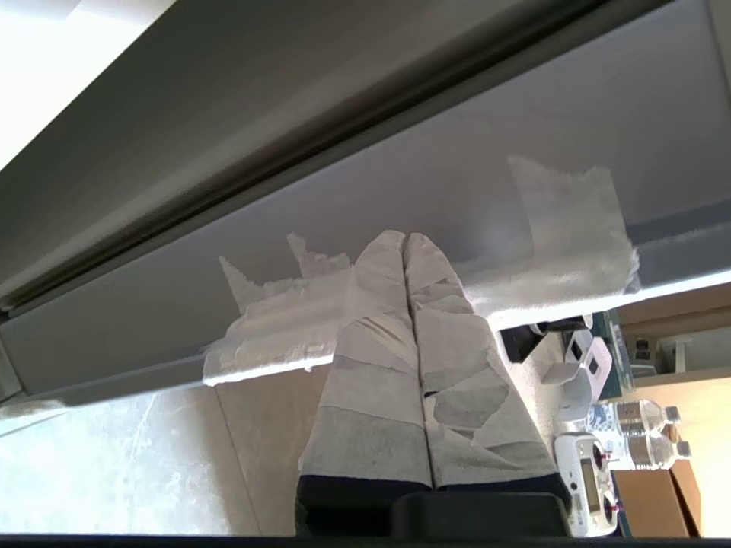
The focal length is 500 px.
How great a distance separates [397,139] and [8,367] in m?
0.329

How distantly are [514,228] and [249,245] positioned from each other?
0.109 m

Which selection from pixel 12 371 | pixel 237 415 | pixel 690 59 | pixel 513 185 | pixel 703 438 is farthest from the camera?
pixel 703 438

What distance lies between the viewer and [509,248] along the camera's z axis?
0.527 ft

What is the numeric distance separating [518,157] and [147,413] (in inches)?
48.04

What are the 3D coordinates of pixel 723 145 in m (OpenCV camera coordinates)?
(0.089, -0.032, 0.126)

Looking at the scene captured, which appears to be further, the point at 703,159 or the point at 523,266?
the point at 523,266

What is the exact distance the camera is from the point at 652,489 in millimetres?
1053

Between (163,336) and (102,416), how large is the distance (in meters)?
0.990

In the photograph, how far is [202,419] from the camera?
4.191 feet

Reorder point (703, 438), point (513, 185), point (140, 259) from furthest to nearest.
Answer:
point (703, 438) → point (140, 259) → point (513, 185)

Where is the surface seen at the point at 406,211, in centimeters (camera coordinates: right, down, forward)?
(1.3, -2.2, 17.3)

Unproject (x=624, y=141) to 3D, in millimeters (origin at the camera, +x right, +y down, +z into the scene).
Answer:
(69, -36, 136)

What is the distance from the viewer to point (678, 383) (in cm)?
175.5

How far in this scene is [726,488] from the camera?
1.675 metres

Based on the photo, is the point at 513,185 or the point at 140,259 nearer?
the point at 513,185

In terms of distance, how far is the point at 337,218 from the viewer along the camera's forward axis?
18.6 cm

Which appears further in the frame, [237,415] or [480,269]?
[237,415]

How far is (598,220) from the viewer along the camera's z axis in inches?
5.69

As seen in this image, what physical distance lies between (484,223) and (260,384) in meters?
1.363

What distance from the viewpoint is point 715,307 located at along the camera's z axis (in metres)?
2.098

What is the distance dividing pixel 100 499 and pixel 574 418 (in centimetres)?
96.5

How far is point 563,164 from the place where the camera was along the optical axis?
0.145m
